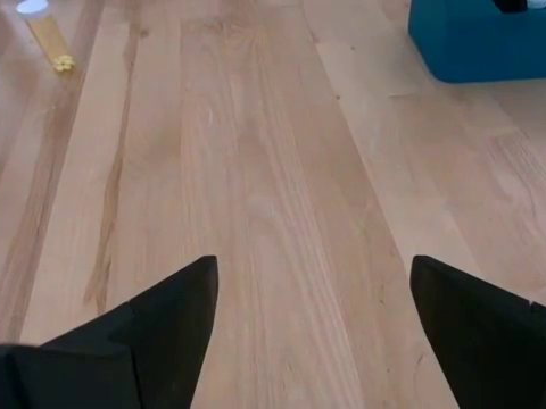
the yellowish bottle at (42, 18) left or right of hand - left
the yellowish bottle at (42, 18) forward separation from the jaw tips along the approach axis - 0.26 meters
gripper-frame up/down to the yellowish bottle at (42, 18) - 0.10 meters up
